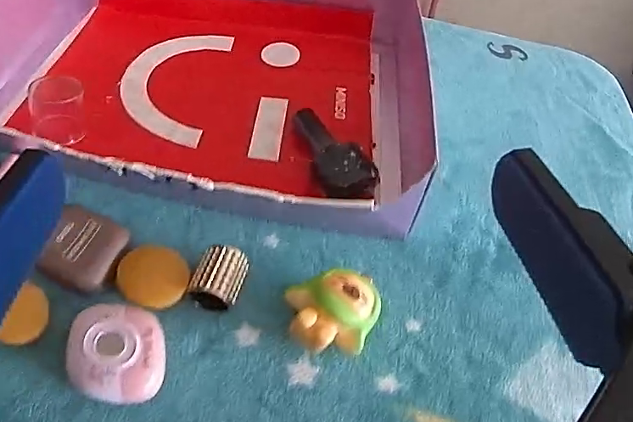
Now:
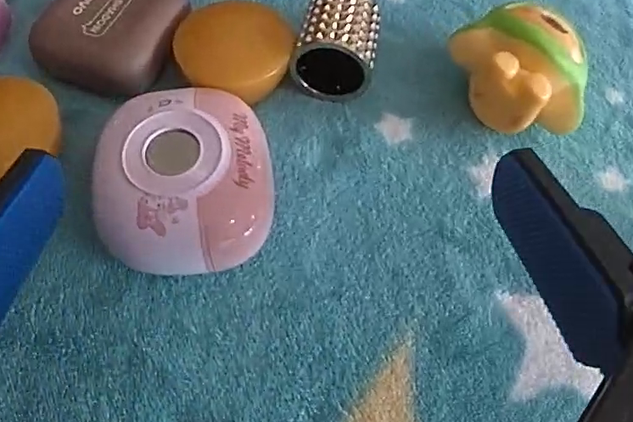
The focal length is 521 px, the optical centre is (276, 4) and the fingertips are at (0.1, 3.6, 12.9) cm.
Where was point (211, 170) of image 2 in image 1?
[129, 357]
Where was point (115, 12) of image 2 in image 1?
[83, 244]
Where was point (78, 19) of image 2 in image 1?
[59, 246]
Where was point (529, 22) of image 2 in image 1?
[331, 292]
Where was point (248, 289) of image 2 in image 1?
[147, 413]
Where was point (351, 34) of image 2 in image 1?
[222, 283]
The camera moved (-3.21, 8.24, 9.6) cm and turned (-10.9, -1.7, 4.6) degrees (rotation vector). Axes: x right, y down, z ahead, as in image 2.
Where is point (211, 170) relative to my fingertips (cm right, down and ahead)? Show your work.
In image 1: (129, 357)
Lens distortion: too large to triangulate
Estimated depth ≈ 11.3 cm
Right of the camera = (x - centre x) * depth / focal length = (211 - 276) * 11.3 / 521 = -1.4 cm
Down from the camera = (y - centre y) * depth / focal length = (170 - 4) * 11.3 / 521 = 3.6 cm
Offset = (right, down, depth) - fingertips = (-1.4, 3.6, 11.3) - (0.1, 3.6, 12.9) = (-1.5, 0.0, -1.6) cm
Would the fingertips close on that exact spot? yes
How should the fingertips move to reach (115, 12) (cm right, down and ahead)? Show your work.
In image 1: (83, 244)
Lens distortion: too large to triangulate
Estimated depth ≈ 16.5 cm
Right of the camera ≈ -5.3 cm
Down from the camera ≈ 0.3 cm
Offset = (right, down, depth) - fingertips = (-5.3, 0.3, 16.5) - (0.1, 3.6, 12.9) = (-5.4, -3.3, 3.6) cm
Would the fingertips close on that exact spot? no
